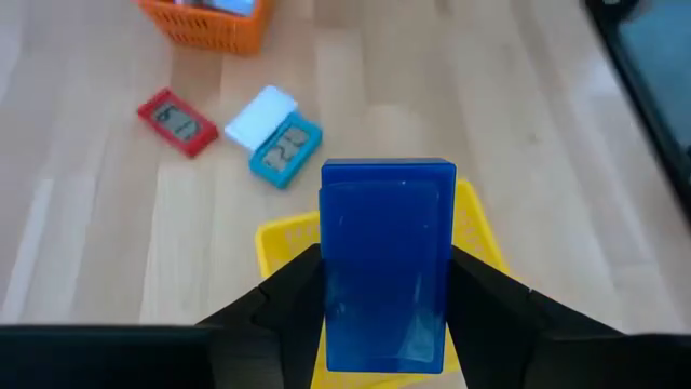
Question: Would light from a torch held at the red digital timer have to travel left or right across the picture to reach the blue block at (384,196)?
Answer: right

Question: Would the blue block at (384,196) need a longer hook than the red digital timer to pull it in to the camera?
Answer: no

Question: Which vertical line of a 3x3 composition grid lies closer to the red digital timer: left or right?
Answer: left

Question: Viewed upside down, would the blue block at (384,196) look lower in the photo than the red digital timer?
Answer: no

Question: Which statement about distance from the camera is true: the blue block at (384,196) is nearer or the red digital timer is nearer?
Answer: the blue block is nearer

